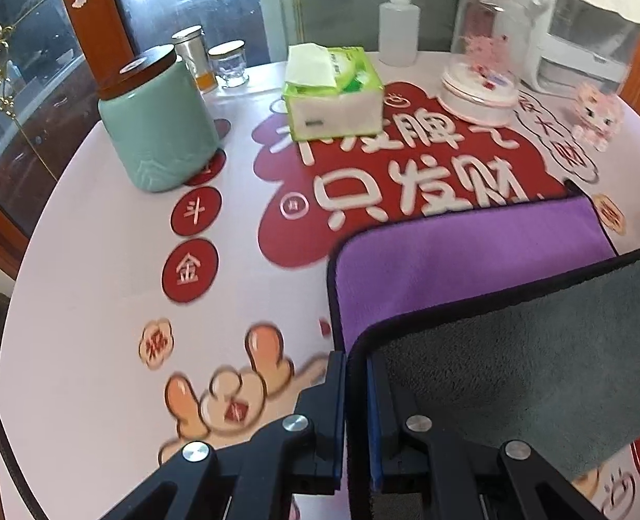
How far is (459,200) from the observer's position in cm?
26.9

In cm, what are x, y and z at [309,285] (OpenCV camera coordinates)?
(-0.8, 1.9, 23.8)

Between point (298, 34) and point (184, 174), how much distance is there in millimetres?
456

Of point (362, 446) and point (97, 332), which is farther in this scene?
point (97, 332)

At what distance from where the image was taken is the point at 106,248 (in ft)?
0.945

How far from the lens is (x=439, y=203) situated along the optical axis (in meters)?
0.269

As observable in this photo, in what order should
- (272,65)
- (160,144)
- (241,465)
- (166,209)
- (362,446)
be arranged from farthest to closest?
(272,65) → (166,209) → (160,144) → (362,446) → (241,465)

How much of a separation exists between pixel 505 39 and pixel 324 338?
0.378 meters

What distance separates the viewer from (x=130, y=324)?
0.776 feet

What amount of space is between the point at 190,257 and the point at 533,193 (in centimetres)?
33.5

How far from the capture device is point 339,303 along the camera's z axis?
8.81 inches

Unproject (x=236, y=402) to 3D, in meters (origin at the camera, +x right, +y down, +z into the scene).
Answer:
(-0.058, 0.095, 0.196)

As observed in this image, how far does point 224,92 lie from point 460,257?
419 millimetres

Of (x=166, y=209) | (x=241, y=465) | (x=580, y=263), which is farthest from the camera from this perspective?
(x=166, y=209)

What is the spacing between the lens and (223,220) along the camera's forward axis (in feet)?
0.932

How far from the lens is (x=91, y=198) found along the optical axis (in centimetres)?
34.1

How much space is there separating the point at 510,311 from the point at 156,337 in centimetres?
24.4

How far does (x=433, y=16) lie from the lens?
454 mm

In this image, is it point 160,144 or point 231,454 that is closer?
point 231,454

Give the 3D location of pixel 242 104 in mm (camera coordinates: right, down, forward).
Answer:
(-112, -216, 401)

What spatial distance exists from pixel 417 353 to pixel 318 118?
0.863 ft

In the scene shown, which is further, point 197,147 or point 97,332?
point 197,147

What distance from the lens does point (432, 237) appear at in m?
0.245
